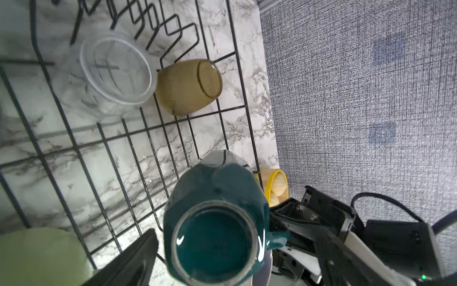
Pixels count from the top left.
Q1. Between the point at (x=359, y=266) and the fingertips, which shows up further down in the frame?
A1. The point at (x=359, y=266).

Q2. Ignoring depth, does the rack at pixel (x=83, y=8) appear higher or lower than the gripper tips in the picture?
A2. Higher.

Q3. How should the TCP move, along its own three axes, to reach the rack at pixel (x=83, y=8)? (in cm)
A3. Left: 17.7 centimeters, then up: 13.8 centimeters, then forward: 17.4 centimeters.

